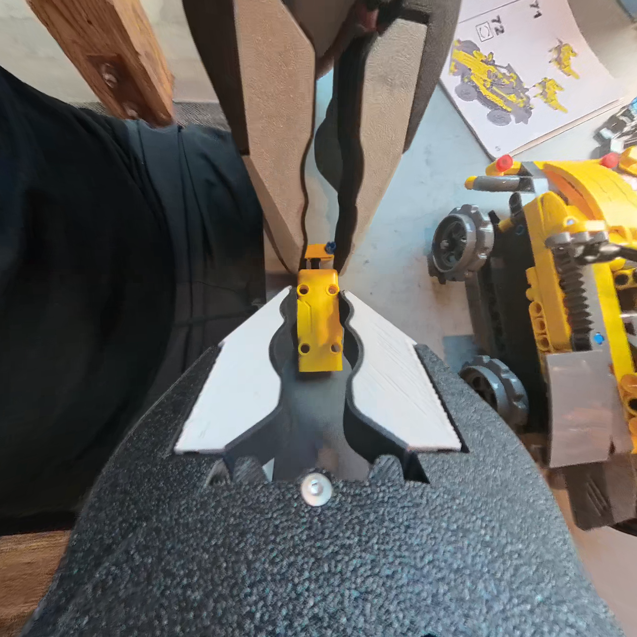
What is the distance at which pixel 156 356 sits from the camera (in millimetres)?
229

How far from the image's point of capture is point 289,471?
0.139m

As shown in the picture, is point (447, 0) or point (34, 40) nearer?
point (447, 0)

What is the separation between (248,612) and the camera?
0.038 m

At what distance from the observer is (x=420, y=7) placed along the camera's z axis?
0.092m

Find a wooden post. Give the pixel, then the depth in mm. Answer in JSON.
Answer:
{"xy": [103, 58], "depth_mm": 701}

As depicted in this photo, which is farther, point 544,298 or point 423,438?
point 544,298

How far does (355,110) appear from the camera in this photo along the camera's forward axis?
10.3cm

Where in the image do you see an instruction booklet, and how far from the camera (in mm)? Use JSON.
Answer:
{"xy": [517, 69], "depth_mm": 193}

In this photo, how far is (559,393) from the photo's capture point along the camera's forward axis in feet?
0.308

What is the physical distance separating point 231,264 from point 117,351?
0.403ft

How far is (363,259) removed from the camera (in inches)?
6.36

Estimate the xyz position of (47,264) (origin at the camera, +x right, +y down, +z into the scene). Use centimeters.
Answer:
(-15.8, -3.1, 15.6)

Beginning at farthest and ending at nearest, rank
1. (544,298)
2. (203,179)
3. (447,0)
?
(203,179), (544,298), (447,0)

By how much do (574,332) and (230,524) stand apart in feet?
0.467

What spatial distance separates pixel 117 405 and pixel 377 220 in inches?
9.29

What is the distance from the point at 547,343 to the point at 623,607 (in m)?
0.154

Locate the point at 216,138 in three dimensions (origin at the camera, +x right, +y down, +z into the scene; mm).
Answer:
(-108, -192, 285)

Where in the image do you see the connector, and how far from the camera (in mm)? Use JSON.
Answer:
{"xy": [316, 250], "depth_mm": 151}

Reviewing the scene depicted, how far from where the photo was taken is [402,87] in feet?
0.342
